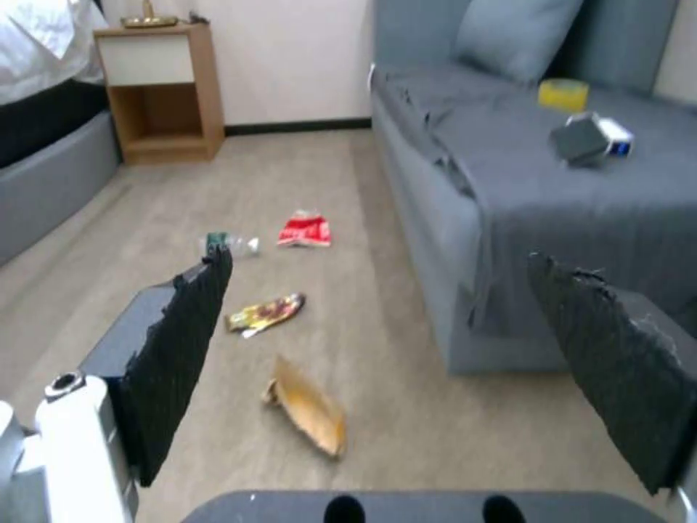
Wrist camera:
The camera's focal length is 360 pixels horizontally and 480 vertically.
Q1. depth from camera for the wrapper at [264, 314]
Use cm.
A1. 87.7 centimeters

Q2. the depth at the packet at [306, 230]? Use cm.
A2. 113.8 centimeters

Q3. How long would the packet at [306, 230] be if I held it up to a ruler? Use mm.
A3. 155 millimeters

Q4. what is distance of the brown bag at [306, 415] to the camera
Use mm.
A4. 651 millimeters

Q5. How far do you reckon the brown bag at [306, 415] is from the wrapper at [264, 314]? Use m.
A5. 0.285 meters

